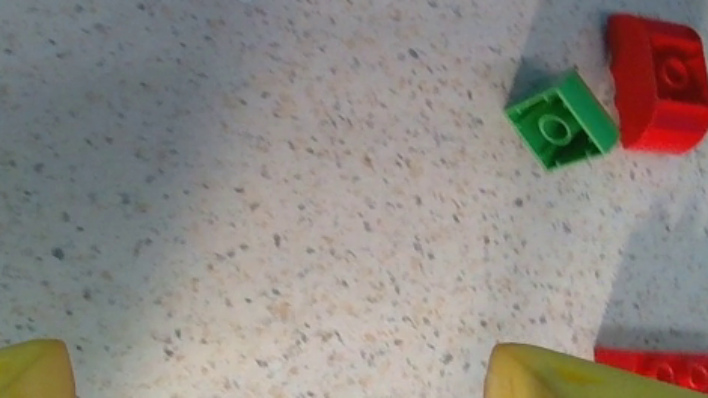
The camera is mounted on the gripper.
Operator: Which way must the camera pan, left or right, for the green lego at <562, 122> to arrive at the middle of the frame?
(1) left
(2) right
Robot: (2) right
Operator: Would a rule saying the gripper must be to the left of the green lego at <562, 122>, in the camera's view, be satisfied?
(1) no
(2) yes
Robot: (2) yes
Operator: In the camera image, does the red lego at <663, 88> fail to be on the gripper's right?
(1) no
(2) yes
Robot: (1) no
